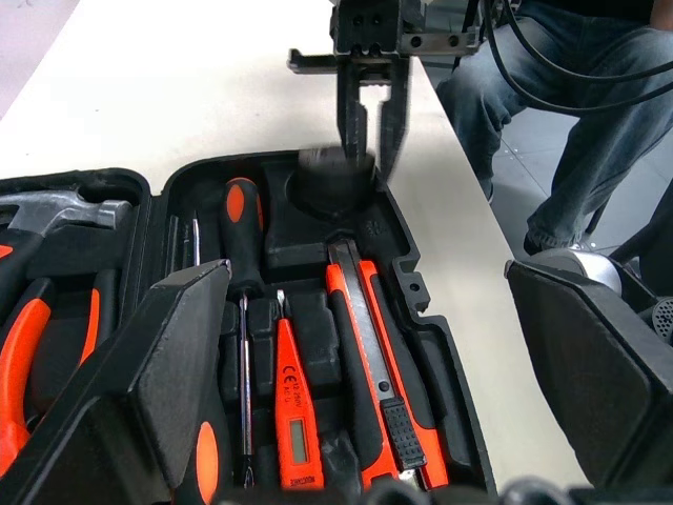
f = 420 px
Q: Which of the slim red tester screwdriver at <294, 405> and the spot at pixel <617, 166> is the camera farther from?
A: spot at pixel <617, 166>
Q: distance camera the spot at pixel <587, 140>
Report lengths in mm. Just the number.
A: 878
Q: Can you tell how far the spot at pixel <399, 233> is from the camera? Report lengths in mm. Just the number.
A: 252
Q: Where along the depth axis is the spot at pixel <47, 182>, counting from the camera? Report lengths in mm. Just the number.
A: 264
